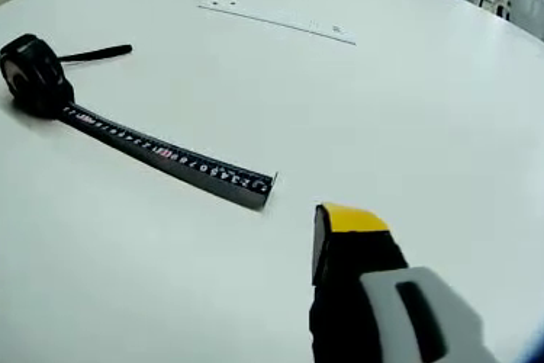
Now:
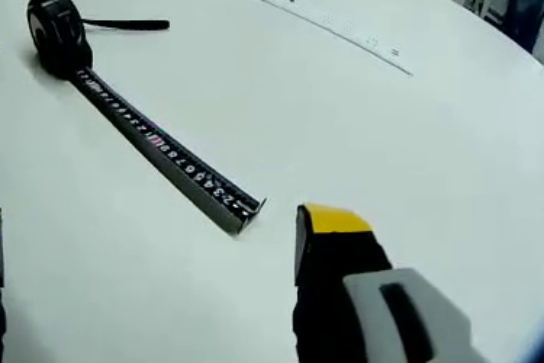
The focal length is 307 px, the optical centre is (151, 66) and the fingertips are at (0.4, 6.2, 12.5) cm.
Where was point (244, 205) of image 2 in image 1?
[262, 182]
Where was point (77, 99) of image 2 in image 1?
[70, 134]
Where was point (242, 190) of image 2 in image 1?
[255, 172]
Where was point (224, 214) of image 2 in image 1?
[245, 195]
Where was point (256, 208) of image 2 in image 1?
[270, 182]
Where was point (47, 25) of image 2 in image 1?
[27, 69]
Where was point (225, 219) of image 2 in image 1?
[247, 199]
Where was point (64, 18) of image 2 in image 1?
[43, 59]
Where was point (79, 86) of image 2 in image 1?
[69, 122]
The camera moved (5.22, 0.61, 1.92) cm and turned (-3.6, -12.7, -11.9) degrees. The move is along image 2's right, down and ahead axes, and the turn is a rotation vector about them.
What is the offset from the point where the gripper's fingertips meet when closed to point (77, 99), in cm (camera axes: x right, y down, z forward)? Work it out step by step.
Same point in image 1: (70, 134)
Lens distortion: small
With the camera's turn undone = (70, 134) rotated by (3.6, 12.7, 11.9) degrees = (130, 102)
Disparity in x = 130 - 77 = 53 px
Pixels from centre = 130 - 151 = -21 px
Depth = (focal length * move right - pixels from centre * move ahead) / disparity = (307 * 5.22 - (-21) * 1.92) / 53 = (1602.54 - (-40.32)) / 53 = 1642.86 / 53 = 31.0 cm
Right of the camera ≈ -7.6 cm
Down from the camera ≈ 3.4 cm
Offset = (right, down, depth) - fingertips = (-7.6, 3.4, 31.0) - (0.4, 6.2, 12.5) = (-8.0, -2.8, 18.5) cm
Between the fingers? no
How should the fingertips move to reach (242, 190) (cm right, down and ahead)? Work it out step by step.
Same point in image 1: (255, 172)
Lens distortion: large, but it mostly cancels out here
With the camera's turn undone = (255, 172) rotated by (3.6, 12.7, 11.9) degrees = (309, 188)
Disparity in x = 309 - 242 = 67 px
Pixels from centre = 309 - 151 = 158 px
Depth = (focal length * move right - pixels from centre * move ahead) / disparity = (307 * 5.22 - 158 * 1.92) / 67 = (1602.54 - 303.36) / 67 = 1299.18 / 67 = 19.4 cm
Right of the camera ≈ 6.3 cm
Down from the camera ≈ 8.6 cm
Offset = (right, down, depth) - fingertips = (6.3, 8.6, 19.4) - (0.4, 6.2, 12.5) = (5.9, 2.4, 6.9) cm
Between the fingers? no
